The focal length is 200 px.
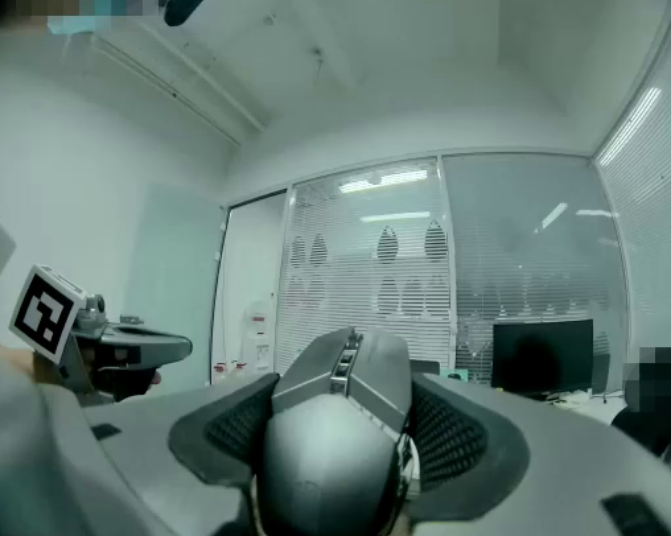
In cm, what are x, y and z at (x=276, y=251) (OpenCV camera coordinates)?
(-49.0, -13.8, 163.3)

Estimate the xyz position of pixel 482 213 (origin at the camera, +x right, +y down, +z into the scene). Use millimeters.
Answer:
(874, -334, 996)

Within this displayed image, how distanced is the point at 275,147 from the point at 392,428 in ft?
7.728

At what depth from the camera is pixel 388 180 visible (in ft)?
4.306

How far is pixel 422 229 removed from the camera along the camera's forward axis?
1163 millimetres

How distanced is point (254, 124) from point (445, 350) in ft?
9.099

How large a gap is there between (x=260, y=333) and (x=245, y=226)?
1.055m

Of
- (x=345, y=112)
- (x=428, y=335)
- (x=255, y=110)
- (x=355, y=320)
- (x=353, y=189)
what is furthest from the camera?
(x=255, y=110)

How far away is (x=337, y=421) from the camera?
7.4 centimetres

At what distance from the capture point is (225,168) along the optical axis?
2.089m

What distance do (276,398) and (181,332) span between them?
2118 mm

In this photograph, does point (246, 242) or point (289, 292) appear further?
point (246, 242)

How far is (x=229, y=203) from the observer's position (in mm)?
2008

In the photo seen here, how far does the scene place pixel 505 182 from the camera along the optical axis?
0.949 meters

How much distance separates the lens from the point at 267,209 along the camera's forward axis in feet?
5.932

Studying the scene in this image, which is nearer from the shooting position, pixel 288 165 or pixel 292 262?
pixel 292 262

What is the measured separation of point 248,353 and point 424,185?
192.0cm

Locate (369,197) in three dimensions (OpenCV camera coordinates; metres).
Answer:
(0.235, -0.503, 1.359)

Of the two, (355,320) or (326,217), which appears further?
(326,217)

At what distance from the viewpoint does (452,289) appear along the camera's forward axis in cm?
99.4

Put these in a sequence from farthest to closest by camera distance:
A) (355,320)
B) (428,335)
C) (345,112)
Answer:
1. (345,112)
2. (355,320)
3. (428,335)

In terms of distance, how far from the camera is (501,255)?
0.914 meters
